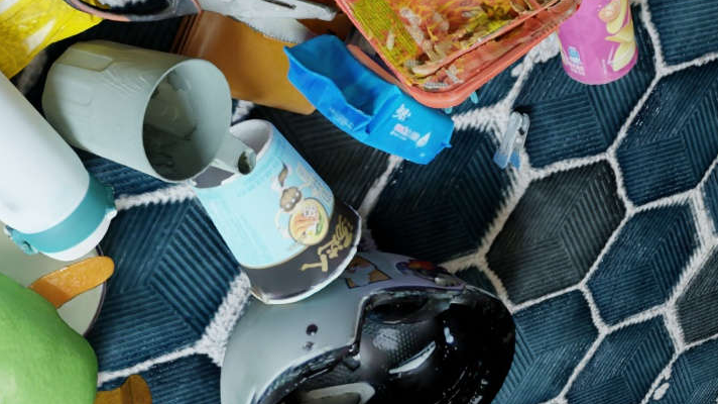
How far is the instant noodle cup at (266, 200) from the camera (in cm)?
74.3
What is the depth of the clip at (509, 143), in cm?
88.6
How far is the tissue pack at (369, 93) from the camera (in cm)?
71.6
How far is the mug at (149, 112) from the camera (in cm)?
65.1
